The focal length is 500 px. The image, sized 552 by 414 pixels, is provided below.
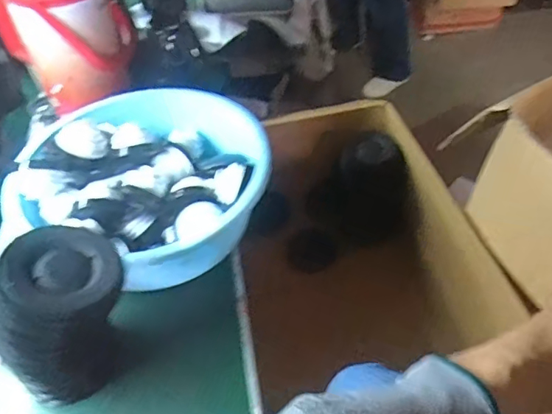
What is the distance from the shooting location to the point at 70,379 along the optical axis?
2.041 feet

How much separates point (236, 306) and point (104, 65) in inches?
19.32

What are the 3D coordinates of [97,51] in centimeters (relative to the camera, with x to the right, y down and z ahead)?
(-30.9, -27.1, 88.1)

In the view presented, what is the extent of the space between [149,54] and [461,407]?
0.871 meters

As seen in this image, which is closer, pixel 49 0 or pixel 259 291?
pixel 49 0

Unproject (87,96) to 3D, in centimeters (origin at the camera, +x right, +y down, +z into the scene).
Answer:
(-34.1, -20.0, 92.1)

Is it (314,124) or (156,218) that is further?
(314,124)

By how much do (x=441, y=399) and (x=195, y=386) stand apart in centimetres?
45.8

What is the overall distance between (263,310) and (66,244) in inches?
32.58

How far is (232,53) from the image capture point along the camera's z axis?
1.675 metres

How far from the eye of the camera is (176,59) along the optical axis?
95.0cm

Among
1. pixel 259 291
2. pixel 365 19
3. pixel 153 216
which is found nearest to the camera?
pixel 153 216

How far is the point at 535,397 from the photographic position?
305 millimetres

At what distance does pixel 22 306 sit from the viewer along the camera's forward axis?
485 millimetres

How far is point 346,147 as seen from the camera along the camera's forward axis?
3.923 feet

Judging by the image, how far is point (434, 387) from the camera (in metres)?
0.285

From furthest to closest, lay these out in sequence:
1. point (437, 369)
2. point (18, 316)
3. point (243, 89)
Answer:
point (243, 89), point (18, 316), point (437, 369)

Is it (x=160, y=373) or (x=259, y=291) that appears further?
(x=259, y=291)

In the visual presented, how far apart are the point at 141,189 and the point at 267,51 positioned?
1.058 m

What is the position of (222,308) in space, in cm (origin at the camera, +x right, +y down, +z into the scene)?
(-7.6, 14.6, 72.1)

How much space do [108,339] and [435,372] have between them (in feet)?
1.563

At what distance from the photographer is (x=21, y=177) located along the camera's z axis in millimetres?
704

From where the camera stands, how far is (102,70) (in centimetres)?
88.8
